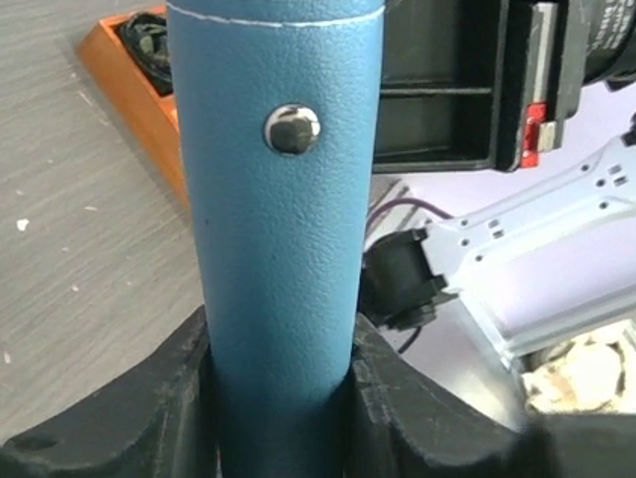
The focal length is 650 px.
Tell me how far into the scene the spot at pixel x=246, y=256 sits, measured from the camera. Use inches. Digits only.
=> 3.5
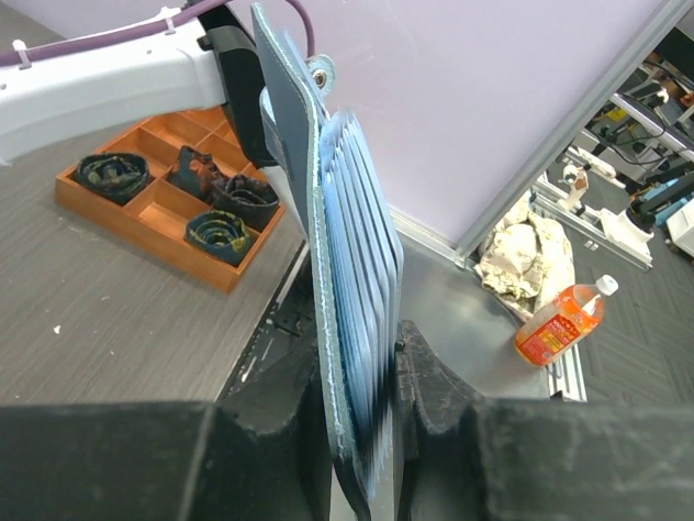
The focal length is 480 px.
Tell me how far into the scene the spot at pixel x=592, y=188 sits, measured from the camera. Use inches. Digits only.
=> 55.1
